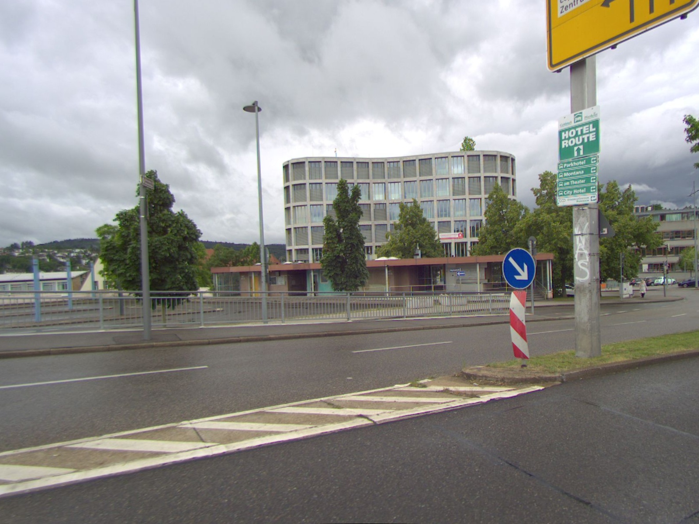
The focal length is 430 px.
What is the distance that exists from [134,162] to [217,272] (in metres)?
34.7

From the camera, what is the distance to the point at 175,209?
536 inches

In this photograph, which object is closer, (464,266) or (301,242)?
(464,266)

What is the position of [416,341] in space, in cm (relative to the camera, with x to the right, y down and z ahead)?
(159, 181, 1013)

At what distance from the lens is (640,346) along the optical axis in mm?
7704

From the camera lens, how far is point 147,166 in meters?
13.2

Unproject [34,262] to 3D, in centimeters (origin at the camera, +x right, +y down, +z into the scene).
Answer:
(-2147, 2, 3056)

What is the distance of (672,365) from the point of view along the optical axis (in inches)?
255

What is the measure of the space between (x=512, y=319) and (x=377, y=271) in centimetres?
3231

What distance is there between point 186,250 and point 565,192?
1082 cm

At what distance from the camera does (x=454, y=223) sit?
74705mm

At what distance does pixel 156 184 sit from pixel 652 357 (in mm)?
12836

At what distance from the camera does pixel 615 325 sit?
1371 centimetres

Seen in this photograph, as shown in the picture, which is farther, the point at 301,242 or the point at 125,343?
the point at 301,242

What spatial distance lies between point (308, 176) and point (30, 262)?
49.1 metres

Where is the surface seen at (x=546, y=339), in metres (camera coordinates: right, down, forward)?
(4.90, 1.85, 10.44)

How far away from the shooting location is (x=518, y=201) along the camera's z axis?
4649 centimetres

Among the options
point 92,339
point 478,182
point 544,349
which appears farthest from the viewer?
point 478,182

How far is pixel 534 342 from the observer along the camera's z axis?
32.7 feet

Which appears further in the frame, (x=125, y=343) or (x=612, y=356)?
(x=125, y=343)

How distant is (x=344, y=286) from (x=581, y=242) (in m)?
9.72

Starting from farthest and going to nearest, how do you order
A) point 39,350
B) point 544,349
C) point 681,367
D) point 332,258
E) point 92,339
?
point 332,258 → point 92,339 → point 39,350 → point 544,349 → point 681,367

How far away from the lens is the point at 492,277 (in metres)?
46.9
